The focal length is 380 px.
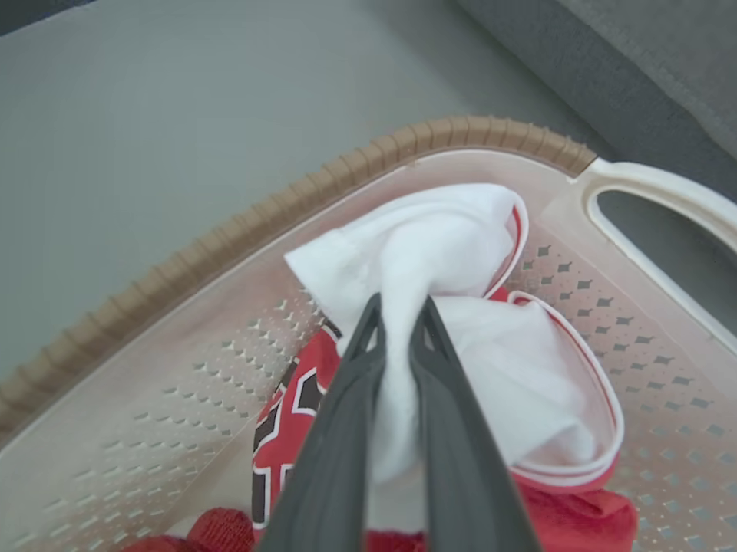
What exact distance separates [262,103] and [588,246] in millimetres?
270

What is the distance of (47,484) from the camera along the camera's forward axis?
0.421ft

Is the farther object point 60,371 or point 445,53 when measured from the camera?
point 445,53

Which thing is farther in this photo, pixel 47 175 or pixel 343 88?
pixel 343 88

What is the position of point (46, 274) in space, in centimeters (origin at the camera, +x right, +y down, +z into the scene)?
(-20.8, -0.1, 24.8)

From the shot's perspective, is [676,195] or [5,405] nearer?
[5,405]

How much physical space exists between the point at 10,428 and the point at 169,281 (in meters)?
0.06

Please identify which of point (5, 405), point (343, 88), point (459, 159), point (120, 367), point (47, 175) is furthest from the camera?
point (343, 88)

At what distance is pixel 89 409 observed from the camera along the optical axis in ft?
0.42

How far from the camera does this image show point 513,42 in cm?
30.6

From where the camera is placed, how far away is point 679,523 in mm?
156

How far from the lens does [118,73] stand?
0.30 metres

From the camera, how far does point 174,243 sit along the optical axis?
26.5 cm

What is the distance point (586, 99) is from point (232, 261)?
0.29 m

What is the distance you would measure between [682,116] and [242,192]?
303mm

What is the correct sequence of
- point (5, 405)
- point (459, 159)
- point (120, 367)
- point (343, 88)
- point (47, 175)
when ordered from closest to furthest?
point (5, 405) < point (120, 367) < point (459, 159) < point (47, 175) < point (343, 88)

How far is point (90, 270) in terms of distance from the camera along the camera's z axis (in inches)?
9.93

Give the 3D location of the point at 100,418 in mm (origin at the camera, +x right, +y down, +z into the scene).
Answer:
(-95, 51, 134)

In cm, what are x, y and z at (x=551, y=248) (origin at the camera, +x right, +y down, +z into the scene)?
(9.4, -1.4, 18.4)

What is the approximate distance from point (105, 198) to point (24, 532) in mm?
212

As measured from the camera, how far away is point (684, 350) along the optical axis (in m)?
0.16

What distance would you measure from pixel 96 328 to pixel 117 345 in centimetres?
1.3

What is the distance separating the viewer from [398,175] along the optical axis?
0.16 m
